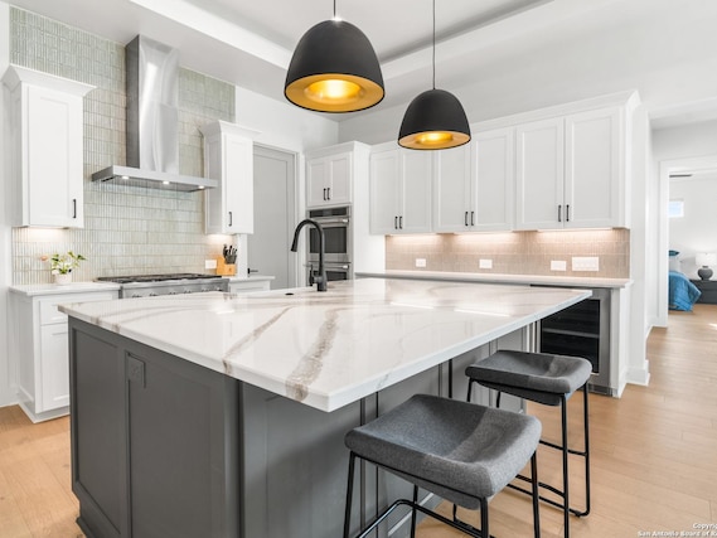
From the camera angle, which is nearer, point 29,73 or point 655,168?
point 29,73

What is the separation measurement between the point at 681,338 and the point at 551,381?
5.38m

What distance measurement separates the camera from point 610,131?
145 inches

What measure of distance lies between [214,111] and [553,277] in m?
3.81

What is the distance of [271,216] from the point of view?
207 inches

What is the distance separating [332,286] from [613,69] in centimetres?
336

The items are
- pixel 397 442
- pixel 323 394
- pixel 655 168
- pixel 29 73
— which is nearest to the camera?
pixel 323 394

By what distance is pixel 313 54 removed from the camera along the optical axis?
177cm

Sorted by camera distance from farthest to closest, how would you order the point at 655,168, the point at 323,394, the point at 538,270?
the point at 655,168 > the point at 538,270 > the point at 323,394

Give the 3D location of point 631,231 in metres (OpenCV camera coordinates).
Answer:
(2.37, -0.33, 3.88)

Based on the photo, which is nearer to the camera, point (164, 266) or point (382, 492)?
point (382, 492)

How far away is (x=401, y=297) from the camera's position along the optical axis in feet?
7.10

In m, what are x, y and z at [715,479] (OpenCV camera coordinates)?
(1.80, 1.06, 2.27)

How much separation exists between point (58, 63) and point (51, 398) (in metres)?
2.64

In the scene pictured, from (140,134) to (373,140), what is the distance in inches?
113

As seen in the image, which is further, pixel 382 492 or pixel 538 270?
pixel 538 270

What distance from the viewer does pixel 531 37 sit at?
12.7 feet

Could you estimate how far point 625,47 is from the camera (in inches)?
155

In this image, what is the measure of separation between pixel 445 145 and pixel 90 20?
3.05m

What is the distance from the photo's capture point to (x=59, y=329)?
3004mm

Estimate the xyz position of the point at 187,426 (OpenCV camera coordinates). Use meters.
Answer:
(-0.46, 0.43, 1.16)

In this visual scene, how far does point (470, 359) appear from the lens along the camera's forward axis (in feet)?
7.28

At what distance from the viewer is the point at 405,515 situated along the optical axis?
175 centimetres
